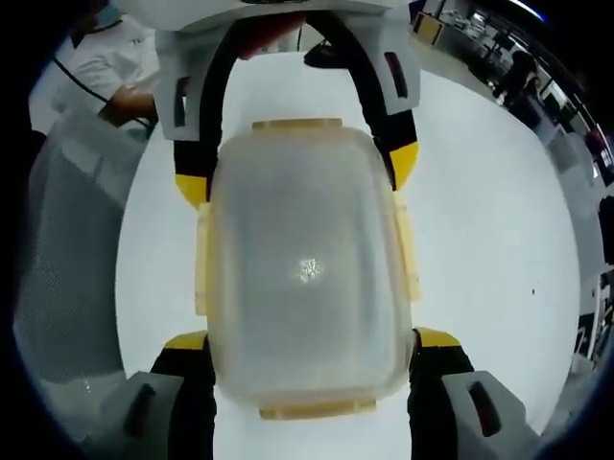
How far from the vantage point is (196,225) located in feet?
0.573

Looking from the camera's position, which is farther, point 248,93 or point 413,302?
point 248,93

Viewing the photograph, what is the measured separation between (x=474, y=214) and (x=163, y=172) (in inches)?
15.22

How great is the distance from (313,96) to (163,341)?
34.3 cm

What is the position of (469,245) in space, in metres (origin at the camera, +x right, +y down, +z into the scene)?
(0.182, 0.011, 0.179)

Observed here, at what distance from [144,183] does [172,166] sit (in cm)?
4.7

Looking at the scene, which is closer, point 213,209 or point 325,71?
point 213,209

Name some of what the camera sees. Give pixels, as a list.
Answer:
- container (305,273)

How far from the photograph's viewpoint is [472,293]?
0.164 meters

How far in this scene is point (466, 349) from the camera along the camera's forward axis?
0.147 metres

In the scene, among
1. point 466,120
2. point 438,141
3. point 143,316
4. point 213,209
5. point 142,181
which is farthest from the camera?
point 466,120

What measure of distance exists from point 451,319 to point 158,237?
1.027ft

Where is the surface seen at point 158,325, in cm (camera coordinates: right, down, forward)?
(-15.0, 8.8, 14.6)

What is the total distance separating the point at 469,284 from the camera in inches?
6.57

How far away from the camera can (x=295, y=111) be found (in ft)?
0.718

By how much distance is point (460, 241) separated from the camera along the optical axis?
180 millimetres

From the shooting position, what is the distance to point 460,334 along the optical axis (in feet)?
0.497

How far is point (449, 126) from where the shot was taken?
235mm
